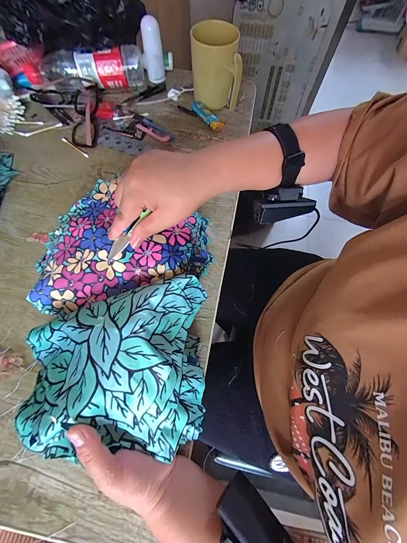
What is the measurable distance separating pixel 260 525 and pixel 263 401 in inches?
5.52

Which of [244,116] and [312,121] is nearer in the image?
[312,121]

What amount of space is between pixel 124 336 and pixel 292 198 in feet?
0.790

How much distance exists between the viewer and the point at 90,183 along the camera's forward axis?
0.400m

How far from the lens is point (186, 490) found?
0.736ft

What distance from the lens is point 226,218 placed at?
380mm

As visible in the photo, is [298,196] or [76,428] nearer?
[76,428]

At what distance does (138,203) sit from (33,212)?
0.860 feet

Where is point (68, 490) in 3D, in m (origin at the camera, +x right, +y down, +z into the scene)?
(-0.146, 0.237, 0.248)

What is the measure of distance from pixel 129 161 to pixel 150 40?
0.246 metres

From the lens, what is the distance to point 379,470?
5.90 inches

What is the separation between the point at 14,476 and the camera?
0.826 feet

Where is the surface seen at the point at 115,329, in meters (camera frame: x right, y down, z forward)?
(-0.085, 0.056, 0.221)

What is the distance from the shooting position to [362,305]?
184 millimetres

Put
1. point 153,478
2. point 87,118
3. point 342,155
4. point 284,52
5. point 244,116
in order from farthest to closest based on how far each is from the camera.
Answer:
1. point 284,52
2. point 244,116
3. point 87,118
4. point 342,155
5. point 153,478

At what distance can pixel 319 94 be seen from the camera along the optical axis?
1.734 meters

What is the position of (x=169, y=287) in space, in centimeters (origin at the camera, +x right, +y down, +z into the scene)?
(-3.8, 1.8, 25.4)

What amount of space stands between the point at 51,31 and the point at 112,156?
0.759 ft

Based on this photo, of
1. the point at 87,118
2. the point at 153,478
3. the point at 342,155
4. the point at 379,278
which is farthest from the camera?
the point at 87,118

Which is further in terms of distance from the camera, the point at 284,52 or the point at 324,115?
the point at 284,52

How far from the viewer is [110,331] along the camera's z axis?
0.221 metres

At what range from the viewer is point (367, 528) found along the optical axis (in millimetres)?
145

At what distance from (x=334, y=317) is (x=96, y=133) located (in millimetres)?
497
